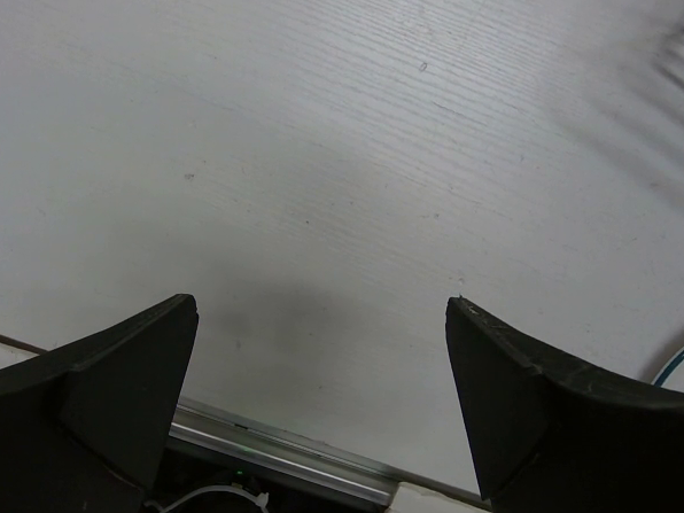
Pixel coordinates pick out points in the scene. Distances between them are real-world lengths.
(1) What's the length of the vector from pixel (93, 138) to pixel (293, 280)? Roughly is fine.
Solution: around 0.14 m
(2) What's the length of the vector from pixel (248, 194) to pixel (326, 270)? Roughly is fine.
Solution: around 0.06 m
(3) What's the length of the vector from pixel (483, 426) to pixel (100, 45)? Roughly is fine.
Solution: around 0.26 m
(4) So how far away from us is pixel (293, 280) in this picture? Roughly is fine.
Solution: around 0.27 m
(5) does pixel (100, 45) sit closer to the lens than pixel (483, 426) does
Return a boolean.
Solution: false
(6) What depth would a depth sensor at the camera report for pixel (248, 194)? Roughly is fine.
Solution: around 0.26 m
